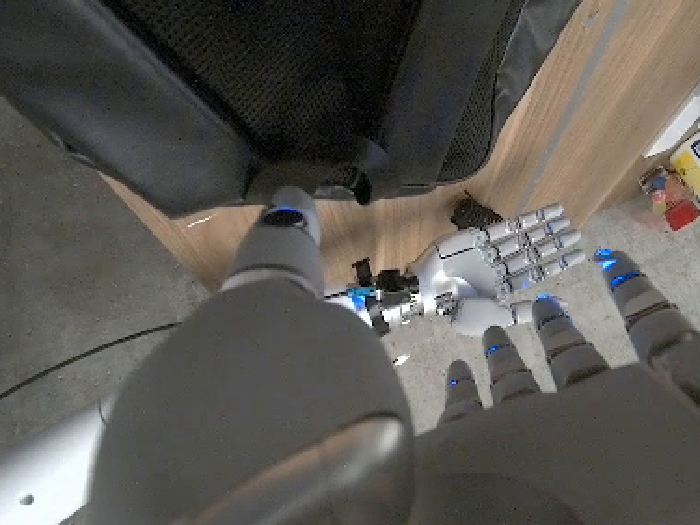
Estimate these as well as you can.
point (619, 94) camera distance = 48.8 centimetres
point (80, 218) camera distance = 107.3 centimetres
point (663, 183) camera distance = 88.7 centimetres
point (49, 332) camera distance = 97.4 centimetres
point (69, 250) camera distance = 104.5 centimetres
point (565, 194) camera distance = 68.4 centimetres
